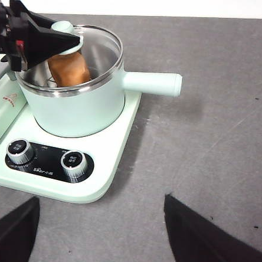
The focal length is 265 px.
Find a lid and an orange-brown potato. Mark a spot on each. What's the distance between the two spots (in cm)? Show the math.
Lid: pixel (95, 51), depth ≈ 41.7 cm
Orange-brown potato: pixel (69, 68), depth ≈ 37.5 cm
Difference in the image plane ≈ 5.3 cm
Depth difference = 41.7 − 37.5 = 4.2 cm
Distance = √(difference in the image plane² + depth difference²) = √(5.3² + 4.2²) = 6.8 cm
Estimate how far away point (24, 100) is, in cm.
45.5
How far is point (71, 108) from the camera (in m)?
0.352
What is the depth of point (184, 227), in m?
0.095
